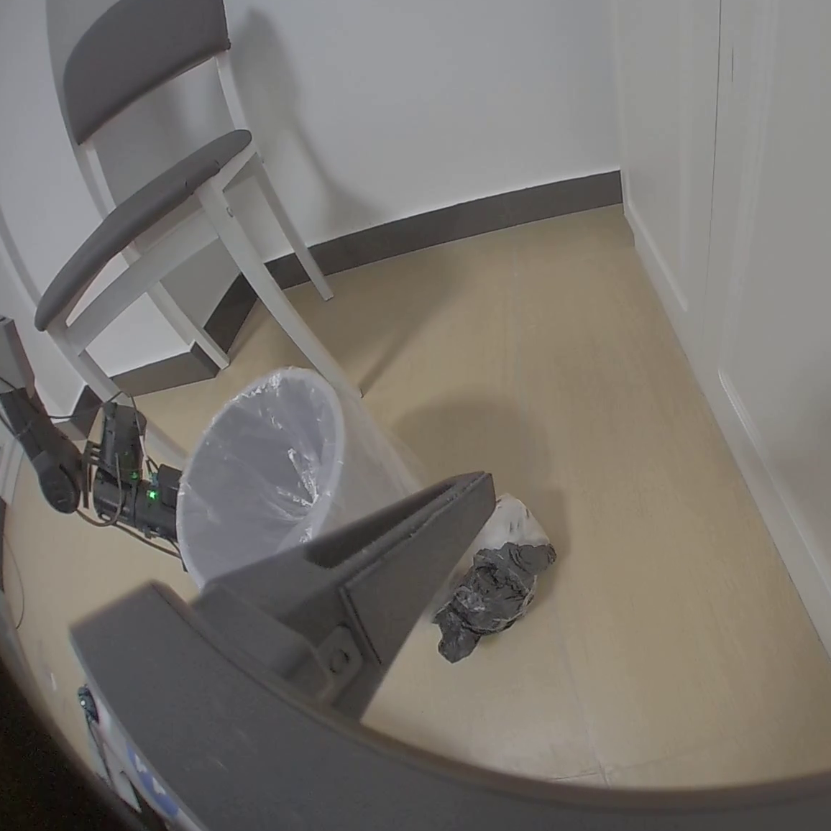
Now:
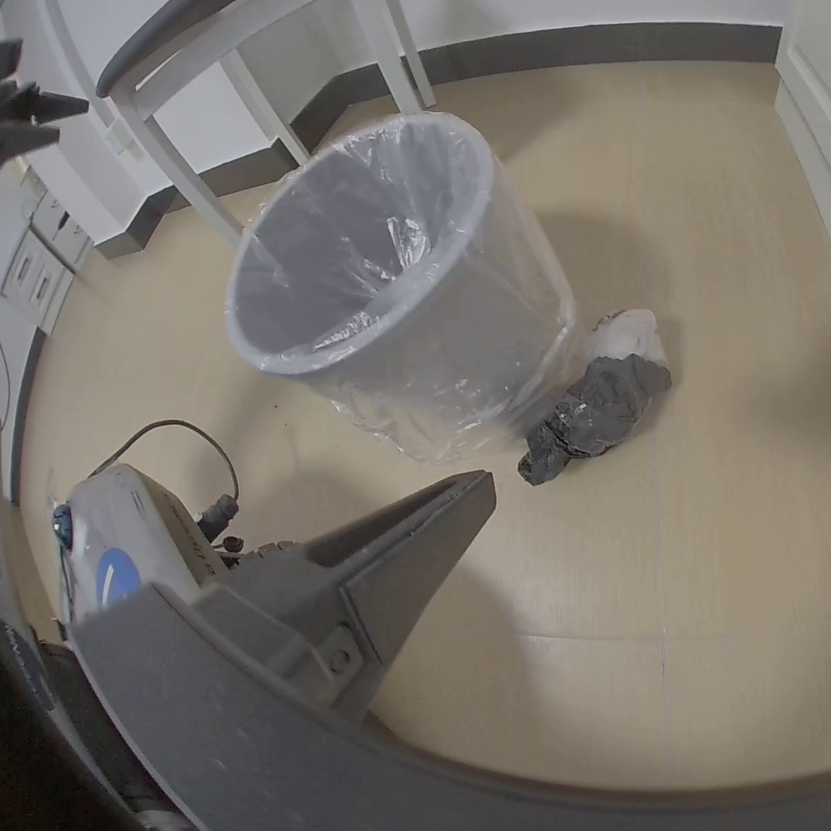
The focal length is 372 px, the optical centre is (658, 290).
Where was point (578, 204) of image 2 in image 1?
[461, 391]
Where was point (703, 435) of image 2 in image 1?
[597, 593]
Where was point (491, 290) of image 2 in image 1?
hidden
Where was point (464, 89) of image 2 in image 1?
[358, 277]
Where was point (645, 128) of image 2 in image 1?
[517, 299]
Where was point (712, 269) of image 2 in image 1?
[585, 434]
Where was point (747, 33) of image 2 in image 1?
[599, 181]
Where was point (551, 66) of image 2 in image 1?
[432, 244]
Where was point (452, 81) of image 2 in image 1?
[346, 269]
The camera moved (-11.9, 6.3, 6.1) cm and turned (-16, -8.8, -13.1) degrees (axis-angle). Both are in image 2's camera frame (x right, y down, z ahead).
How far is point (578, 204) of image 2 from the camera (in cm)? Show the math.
Match in image 1: (461, 391)
Lens distortion: too large to triangulate
Depth ≈ 53.9 cm
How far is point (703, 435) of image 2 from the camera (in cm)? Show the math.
Match in image 1: (597, 593)
Lens distortion: too large to triangulate
Depth ≈ 37.1 cm
